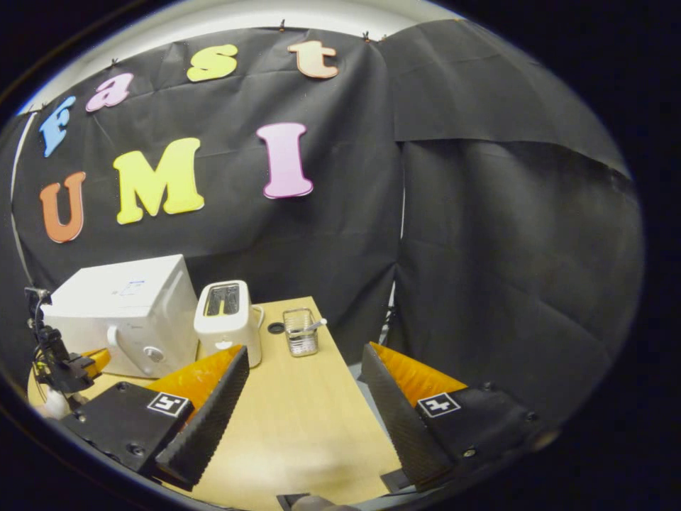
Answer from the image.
<question>quick check: the table at (x=296, y=433) or the white toaster at (x=225, y=319) closer to cam? Use a full sentence.</question>
<answer>Between the white toaster at (x=225, y=319) and the table at (x=296, y=433), the nearer to the camera turns out to be the table.</answer>
<question>What's the extra depth of the spot at pixel (x=399, y=103) beyond the spot at pixel (x=186, y=107)? No need to be exact. Use a full sentence.</question>
<answer>Depth-wise, the spot at pixel (x=399, y=103) exceeds the spot at pixel (x=186, y=107) by 21 cm.</answer>
<question>In this picture, how far from the camera is the microwave at (x=126, y=309)? No need to be exact. Use a full sentence.</question>
<answer>The estimated depth of the microwave at (x=126, y=309) from the camera is 27 cm.</answer>
<question>Need depth of the spot at pixel (x=439, y=174) from the camera. No need to be exact. Use a full sentence.</question>
<answer>From the viewpoint of this photo, the spot at pixel (x=439, y=174) is 70 cm away.</answer>
<question>What depth does the camera see the spot at pixel (x=322, y=383) at? No need to be exact. Use a full sentence.</question>
<answer>The camera sees the spot at pixel (x=322, y=383) at a depth of 43 cm.</answer>
<question>Distance from the table at (x=296, y=433) to the microwave at (x=126, y=309)? No need to be exact. Use a full sentence.</question>
<answer>The real-world distance between the microwave at (x=126, y=309) and the table at (x=296, y=433) is approximately 42 cm.</answer>
<question>What is the distance between the camera and the spot at pixel (x=131, y=321)? No need to be exact. Use a full sentence.</question>
<answer>From the lens, the spot at pixel (x=131, y=321) is about 26 cm away.</answer>
<question>I want to know how far the spot at pixel (x=399, y=103) is from the spot at pixel (x=186, y=107). No need to be exact. Use a full sentence.</question>
<answer>Measured point to point, the spot at pixel (x=399, y=103) and the spot at pixel (x=186, y=107) are 83 cm apart.</answer>
